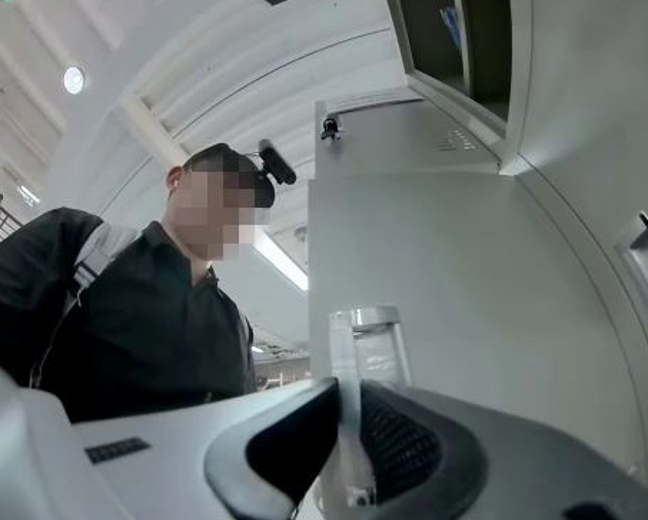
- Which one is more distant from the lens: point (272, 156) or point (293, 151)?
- Point (293, 151)
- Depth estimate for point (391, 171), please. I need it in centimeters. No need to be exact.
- ~25 cm
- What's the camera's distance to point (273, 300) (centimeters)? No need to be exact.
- ~347 cm
